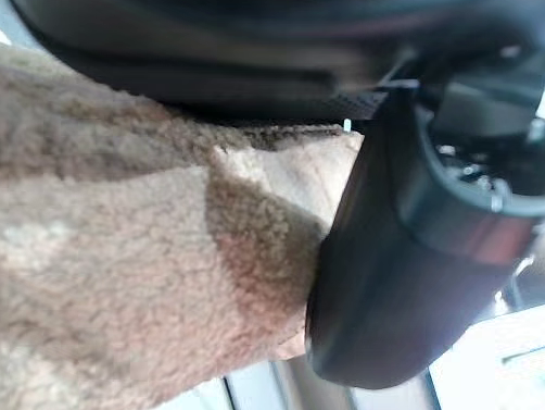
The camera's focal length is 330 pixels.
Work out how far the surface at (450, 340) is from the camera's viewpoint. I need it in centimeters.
6.8 cm
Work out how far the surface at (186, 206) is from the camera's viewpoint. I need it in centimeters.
6.9 cm
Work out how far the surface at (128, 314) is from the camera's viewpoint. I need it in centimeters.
6.7 cm
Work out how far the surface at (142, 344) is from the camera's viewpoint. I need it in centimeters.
7.0 cm
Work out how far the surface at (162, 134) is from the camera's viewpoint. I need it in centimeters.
7.0 cm
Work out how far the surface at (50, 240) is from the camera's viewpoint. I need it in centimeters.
5.9 cm
